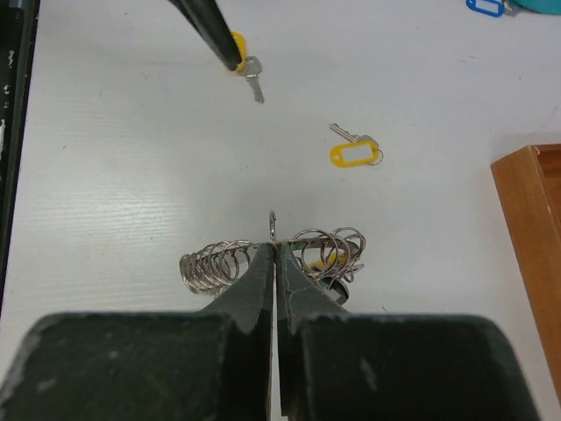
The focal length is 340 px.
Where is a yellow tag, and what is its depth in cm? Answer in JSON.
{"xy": [345, 155], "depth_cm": 32.8}
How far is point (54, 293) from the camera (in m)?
0.263
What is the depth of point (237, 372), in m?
0.047
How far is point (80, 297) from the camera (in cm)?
26.4
